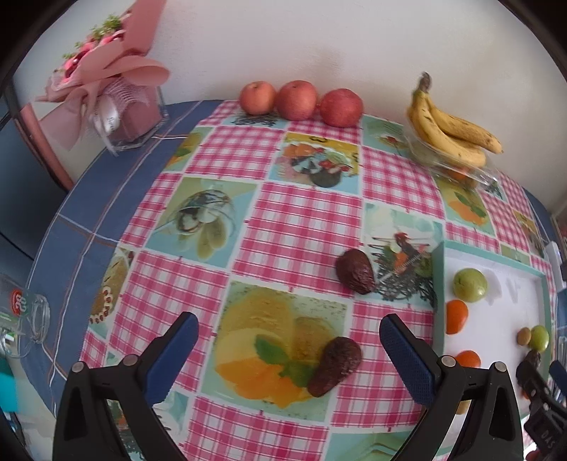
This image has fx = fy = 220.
(1) What depth does the camera see the spot at column 442, row 210 at? A rough figure will do. Reply in plain English.
Solution: It's roughly 0.24 metres from the lens.
(2) For this image, determine the depth of the spot at column 417, row 314. A rough figure will do. Reply in plain English.
Solution: Close to 0.19 metres.
(3) In this picture, how far from the camera is the spot at column 358, row 90? A rough figure will do. Reply in plain English.
Solution: About 0.32 metres from the camera.
(4) Range to the spot at column 239, row 295? A rough figure will do. Reply in plain English.
Solution: It's 0.20 metres away.
